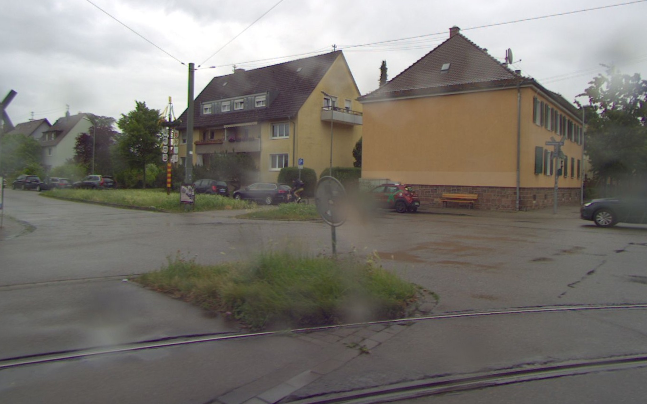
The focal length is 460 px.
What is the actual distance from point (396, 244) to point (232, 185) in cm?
3083

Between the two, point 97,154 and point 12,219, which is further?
point 97,154

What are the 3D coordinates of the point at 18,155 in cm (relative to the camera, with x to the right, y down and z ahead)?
(-4953, -725, 7151)

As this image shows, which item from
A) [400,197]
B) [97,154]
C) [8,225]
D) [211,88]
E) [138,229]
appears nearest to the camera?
[138,229]

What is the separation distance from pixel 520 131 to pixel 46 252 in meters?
24.2

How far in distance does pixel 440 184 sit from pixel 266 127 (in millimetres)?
19106

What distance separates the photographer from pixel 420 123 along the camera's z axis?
29246mm

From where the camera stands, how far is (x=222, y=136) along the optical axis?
45.8 metres

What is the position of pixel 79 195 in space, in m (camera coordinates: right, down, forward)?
(-14.75, -0.37, 27.00)

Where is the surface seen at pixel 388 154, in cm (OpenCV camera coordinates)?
(418, -300, 3052)

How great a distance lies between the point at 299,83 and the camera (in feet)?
140

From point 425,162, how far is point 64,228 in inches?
849

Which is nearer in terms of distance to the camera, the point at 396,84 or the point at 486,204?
the point at 486,204

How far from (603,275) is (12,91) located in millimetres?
15357

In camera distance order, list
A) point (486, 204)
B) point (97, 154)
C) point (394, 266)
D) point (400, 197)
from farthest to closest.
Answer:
point (97, 154), point (394, 266), point (486, 204), point (400, 197)

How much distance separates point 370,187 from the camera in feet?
86.0

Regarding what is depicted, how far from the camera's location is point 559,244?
11014 mm

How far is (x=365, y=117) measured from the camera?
3138cm

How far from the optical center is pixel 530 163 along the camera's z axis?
2718cm

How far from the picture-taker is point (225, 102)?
46715mm

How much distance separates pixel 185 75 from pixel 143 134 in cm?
2731

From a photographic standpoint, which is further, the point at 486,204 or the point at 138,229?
the point at 486,204

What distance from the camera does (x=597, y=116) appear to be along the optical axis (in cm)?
4648
